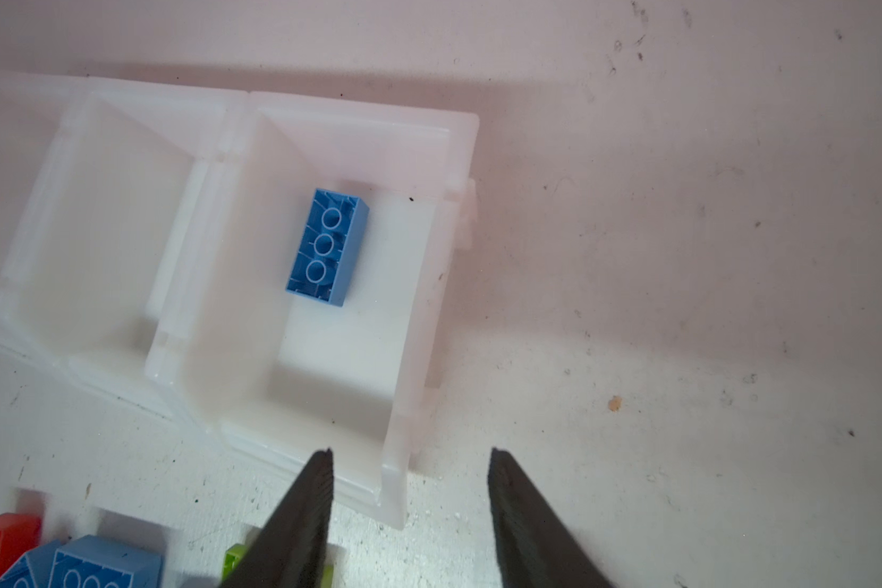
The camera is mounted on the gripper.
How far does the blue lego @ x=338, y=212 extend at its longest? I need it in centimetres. Approx. 6.4 cm
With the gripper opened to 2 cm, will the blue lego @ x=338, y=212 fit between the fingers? No
